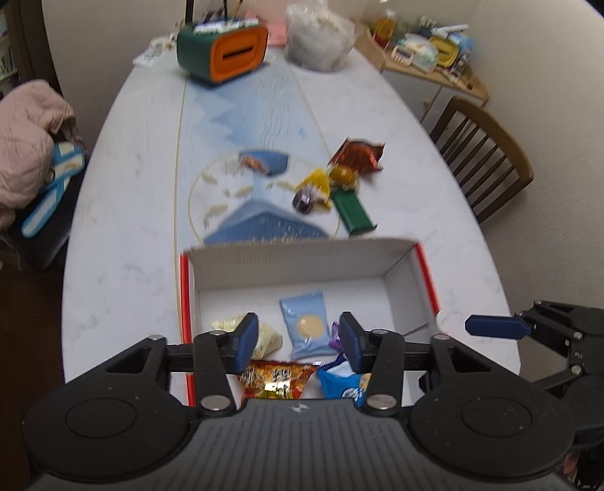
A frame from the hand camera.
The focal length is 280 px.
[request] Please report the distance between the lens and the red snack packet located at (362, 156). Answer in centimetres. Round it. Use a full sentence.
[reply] The depth of the red snack packet located at (362, 156) is 49 centimetres.
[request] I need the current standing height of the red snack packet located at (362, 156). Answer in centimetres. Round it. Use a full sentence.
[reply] The red snack packet located at (362, 156) stands 6 centimetres high.
